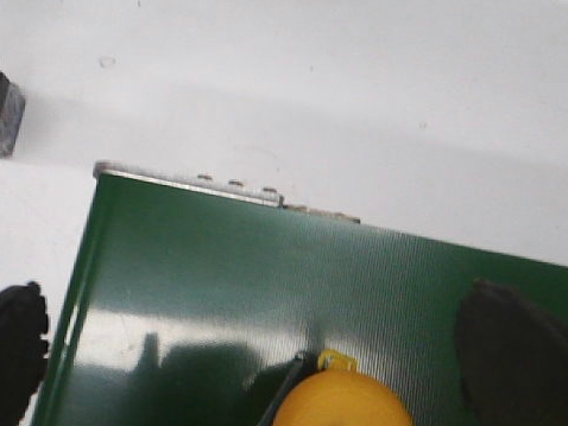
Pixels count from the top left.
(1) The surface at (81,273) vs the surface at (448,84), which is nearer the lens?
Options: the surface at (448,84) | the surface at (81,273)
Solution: the surface at (81,273)
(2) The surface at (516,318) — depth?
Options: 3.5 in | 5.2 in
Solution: 3.5 in
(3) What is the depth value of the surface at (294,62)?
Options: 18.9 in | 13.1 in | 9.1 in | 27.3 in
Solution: 13.1 in
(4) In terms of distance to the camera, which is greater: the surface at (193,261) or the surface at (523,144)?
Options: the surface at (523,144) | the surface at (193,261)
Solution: the surface at (523,144)
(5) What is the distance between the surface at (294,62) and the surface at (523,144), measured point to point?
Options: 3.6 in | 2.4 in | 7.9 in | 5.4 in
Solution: 5.4 in
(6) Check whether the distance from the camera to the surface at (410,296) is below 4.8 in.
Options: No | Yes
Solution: No
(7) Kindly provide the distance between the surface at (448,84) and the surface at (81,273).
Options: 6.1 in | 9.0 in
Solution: 9.0 in
